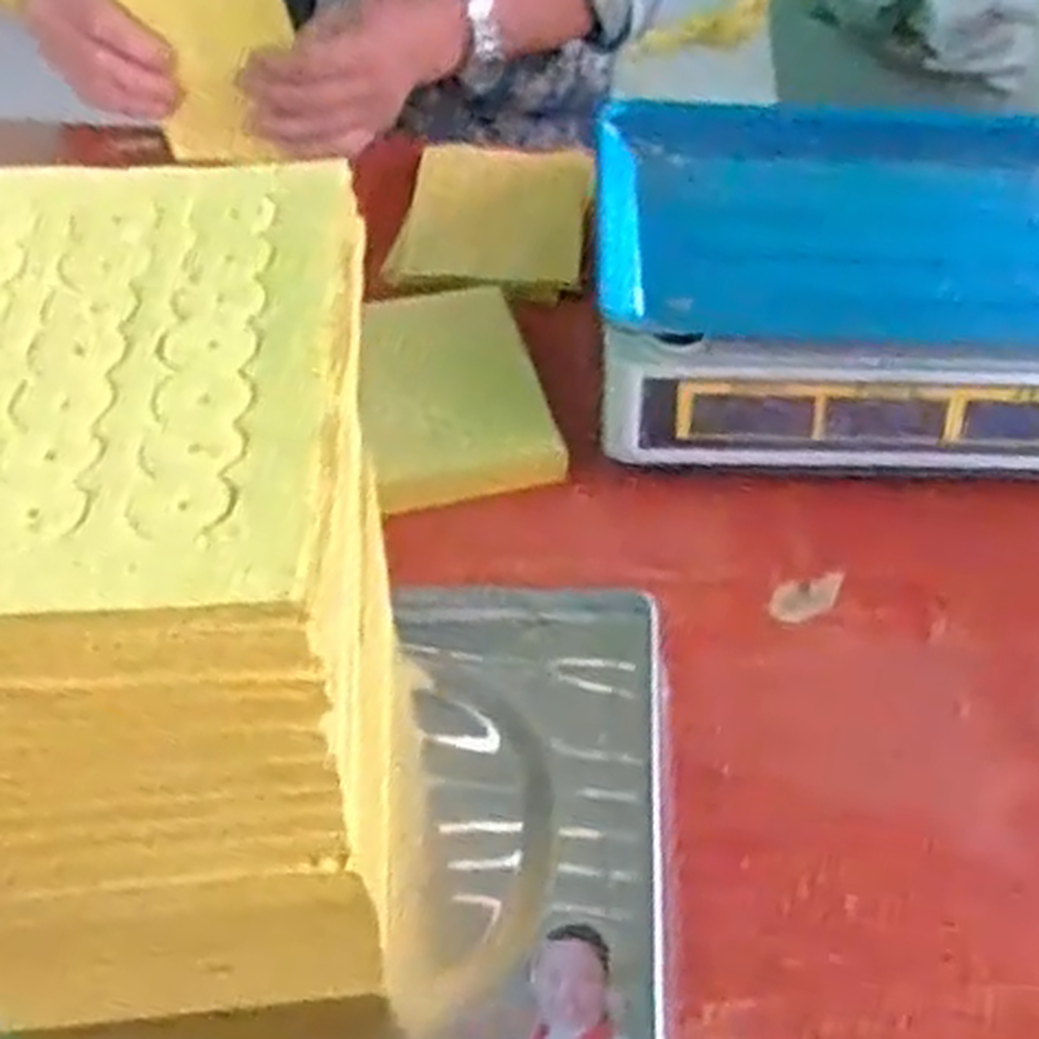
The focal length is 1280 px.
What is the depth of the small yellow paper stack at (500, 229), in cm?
87.9
